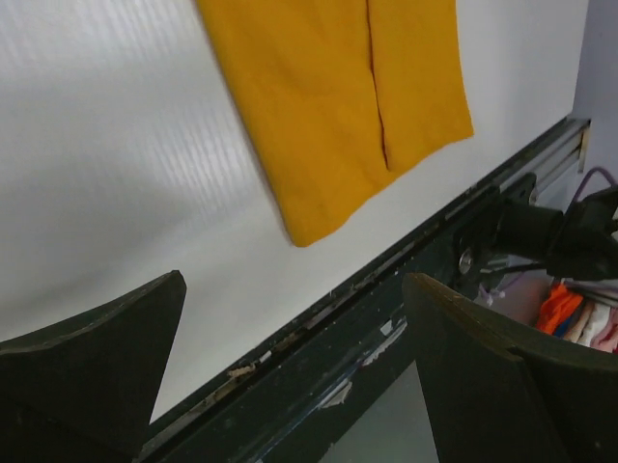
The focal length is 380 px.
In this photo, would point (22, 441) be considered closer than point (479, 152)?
Yes

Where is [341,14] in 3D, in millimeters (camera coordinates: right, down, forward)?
(18, -132, 224)

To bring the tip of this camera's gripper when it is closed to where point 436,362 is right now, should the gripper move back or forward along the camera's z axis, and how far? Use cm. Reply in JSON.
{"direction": "back", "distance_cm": 3.7}

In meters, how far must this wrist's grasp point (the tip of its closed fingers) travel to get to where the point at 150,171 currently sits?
0.09

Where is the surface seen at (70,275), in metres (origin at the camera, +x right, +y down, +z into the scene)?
(-0.105, 0.017, 0.162)

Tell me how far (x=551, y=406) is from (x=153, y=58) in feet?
0.60

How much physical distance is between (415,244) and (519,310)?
14.65 inches

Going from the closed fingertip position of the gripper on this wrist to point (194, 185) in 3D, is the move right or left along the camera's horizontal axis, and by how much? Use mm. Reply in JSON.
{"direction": "left", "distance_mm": 52}

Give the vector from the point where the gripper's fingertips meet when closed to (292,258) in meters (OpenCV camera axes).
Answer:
(-0.006, -0.004, 0.099)

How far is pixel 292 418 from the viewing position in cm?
29.2

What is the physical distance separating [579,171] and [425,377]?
0.69 meters

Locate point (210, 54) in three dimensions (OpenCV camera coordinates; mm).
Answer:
(-48, -87, 179)

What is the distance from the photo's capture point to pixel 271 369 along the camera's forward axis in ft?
0.87

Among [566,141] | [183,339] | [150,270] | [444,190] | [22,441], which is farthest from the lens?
[566,141]

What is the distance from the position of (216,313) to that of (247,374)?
59 mm

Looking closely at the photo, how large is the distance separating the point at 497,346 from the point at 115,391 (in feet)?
0.30

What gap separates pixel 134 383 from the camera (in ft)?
0.35

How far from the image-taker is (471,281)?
1.459 feet

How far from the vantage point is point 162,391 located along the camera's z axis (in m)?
0.21

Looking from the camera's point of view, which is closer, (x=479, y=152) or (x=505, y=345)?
(x=505, y=345)

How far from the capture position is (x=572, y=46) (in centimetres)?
49.4

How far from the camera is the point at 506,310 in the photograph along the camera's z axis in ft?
1.87

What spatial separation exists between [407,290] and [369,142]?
14.8 centimetres

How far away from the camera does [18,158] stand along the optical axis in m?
0.14

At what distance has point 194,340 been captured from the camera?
214mm

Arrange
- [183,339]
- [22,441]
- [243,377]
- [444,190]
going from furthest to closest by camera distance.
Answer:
[444,190] > [243,377] > [183,339] > [22,441]
